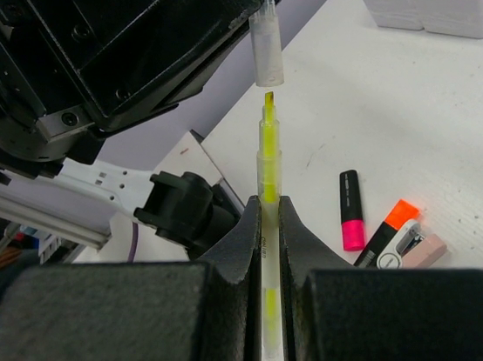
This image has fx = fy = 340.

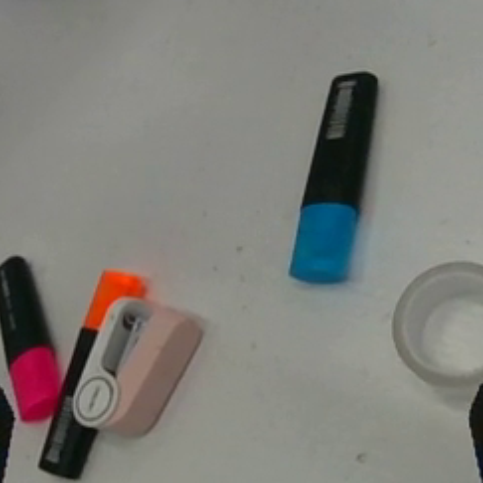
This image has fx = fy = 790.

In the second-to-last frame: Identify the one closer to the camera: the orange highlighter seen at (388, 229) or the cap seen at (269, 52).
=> cap
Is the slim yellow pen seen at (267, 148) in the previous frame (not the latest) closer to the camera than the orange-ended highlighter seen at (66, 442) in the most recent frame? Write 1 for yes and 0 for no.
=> 1
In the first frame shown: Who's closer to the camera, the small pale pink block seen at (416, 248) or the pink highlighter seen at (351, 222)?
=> small pale pink block
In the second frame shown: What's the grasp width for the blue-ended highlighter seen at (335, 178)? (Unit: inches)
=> 1.0
